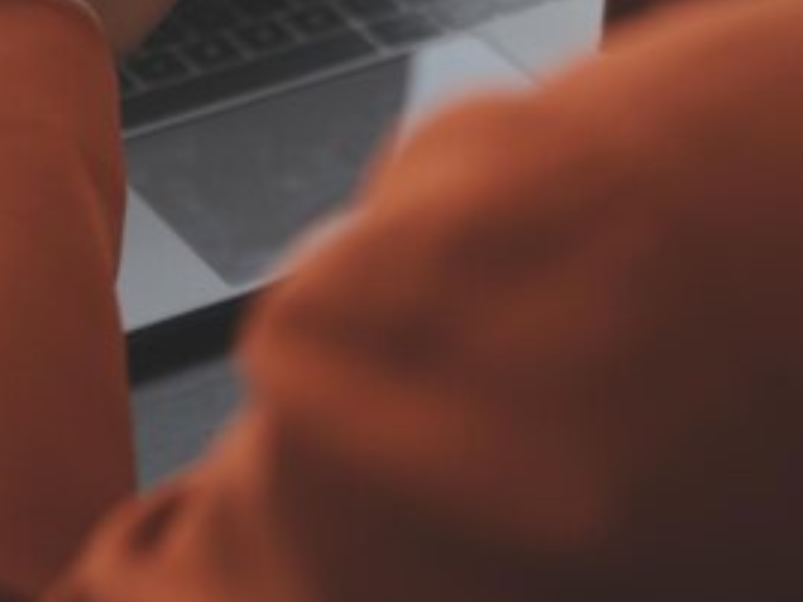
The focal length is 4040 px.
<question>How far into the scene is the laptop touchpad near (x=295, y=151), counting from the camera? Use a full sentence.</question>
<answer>The laptop touchpad near (x=295, y=151) appears at a camera distance of 1.184 metres.</answer>
